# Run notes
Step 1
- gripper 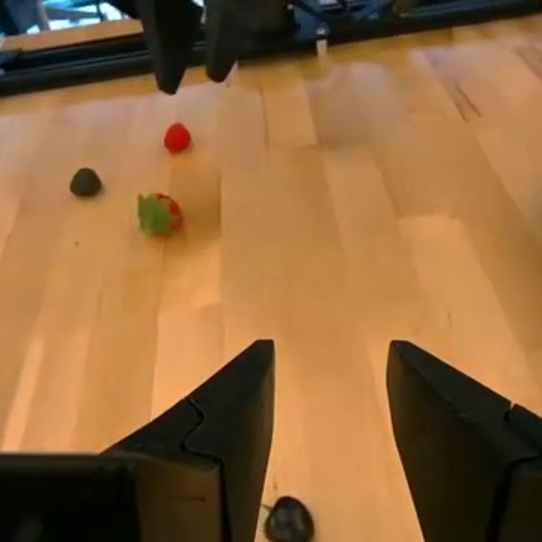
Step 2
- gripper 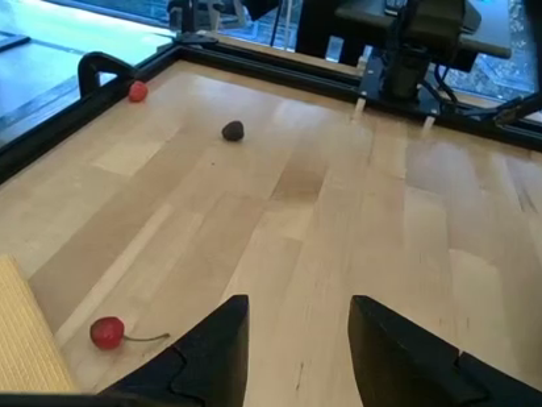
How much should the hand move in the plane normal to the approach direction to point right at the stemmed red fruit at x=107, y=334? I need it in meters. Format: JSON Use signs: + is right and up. {"right_m": -0.107, "up_m": -0.097}
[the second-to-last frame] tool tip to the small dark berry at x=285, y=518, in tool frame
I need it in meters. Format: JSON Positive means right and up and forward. {"right_m": -0.012, "up_m": -0.153, "forward_m": 0.100}
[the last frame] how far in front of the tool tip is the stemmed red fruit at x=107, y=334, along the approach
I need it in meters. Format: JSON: {"estimate_m": 0.144}
